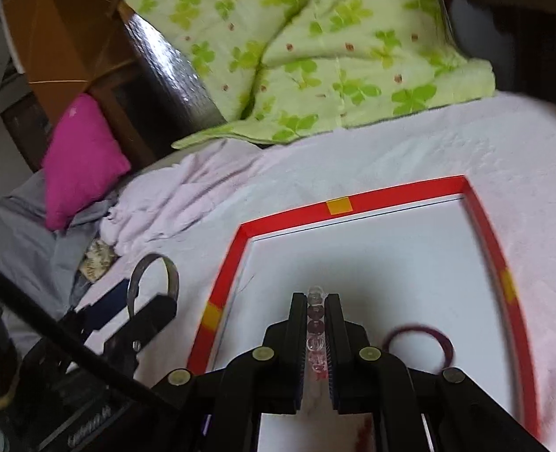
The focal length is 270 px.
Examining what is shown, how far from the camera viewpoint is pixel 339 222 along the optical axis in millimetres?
290

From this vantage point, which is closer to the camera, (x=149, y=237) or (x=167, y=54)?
(x=149, y=237)

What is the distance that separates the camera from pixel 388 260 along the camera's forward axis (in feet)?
0.75

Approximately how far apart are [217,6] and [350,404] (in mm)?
893

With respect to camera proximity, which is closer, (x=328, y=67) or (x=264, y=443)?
(x=264, y=443)

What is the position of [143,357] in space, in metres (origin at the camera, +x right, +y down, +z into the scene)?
(-0.183, 0.170, 0.298)

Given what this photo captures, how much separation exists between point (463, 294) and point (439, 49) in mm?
652

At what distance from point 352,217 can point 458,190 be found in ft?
0.39

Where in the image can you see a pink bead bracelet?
[315,332]

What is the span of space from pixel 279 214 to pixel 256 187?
6.73 inches

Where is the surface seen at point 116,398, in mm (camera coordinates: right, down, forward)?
(-80, 79, 93)

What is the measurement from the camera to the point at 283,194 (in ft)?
1.34

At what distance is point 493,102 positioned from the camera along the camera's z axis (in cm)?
33.7

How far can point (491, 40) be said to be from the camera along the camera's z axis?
49.4cm

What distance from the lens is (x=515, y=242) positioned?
0.17 metres

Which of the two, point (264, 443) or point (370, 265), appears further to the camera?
point (370, 265)

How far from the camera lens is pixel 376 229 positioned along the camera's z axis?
0.26 meters

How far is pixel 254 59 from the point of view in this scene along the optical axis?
0.65 m
